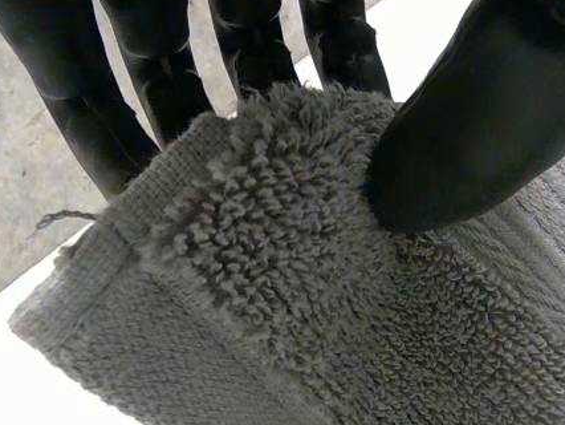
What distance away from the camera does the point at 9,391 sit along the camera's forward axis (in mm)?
470

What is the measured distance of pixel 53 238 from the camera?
2.303 feet

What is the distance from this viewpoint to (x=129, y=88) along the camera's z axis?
0.715m

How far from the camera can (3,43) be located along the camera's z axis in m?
0.638

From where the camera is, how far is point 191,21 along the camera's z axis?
735mm

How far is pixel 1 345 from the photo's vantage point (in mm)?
547

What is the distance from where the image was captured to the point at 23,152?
2.193ft

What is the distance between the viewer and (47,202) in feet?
2.268

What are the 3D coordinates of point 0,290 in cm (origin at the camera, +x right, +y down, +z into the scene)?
(-36.3, 10.1, 68.3)

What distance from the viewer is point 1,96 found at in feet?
2.125
